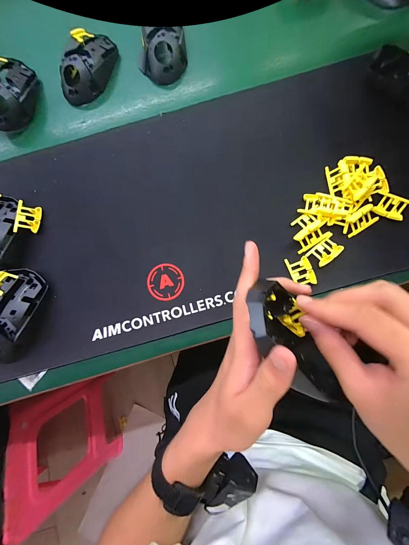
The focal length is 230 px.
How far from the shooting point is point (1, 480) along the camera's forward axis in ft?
1.718

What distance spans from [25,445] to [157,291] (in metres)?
0.625

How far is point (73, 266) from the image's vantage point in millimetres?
319

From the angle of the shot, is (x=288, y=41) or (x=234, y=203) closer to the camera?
(x=234, y=203)

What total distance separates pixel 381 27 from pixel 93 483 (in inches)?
60.65

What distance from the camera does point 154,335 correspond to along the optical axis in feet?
0.968

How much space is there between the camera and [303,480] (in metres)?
0.291

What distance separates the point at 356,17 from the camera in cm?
39.4

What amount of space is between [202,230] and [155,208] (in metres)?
0.078

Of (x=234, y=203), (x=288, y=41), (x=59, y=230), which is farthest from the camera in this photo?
(x=288, y=41)

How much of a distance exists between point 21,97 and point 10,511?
2.713ft

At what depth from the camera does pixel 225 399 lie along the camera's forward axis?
18.1 centimetres

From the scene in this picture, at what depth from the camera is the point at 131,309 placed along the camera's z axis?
341mm

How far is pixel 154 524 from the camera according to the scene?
9.70 inches

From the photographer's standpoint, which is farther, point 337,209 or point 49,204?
point 49,204

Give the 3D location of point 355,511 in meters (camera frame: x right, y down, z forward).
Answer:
(0.167, 0.265, 0.260)

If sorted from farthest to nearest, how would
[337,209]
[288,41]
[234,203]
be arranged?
[288,41]
[234,203]
[337,209]

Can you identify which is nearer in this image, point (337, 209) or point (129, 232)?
point (337, 209)

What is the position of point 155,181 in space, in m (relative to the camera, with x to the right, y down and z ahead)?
(-0.073, -0.135, 0.347)

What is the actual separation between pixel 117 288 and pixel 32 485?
63.7 centimetres

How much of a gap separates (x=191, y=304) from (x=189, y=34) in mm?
552

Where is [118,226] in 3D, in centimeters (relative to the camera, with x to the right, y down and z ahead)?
(-12.4, -6.6, 33.9)

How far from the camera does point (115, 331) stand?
300 mm
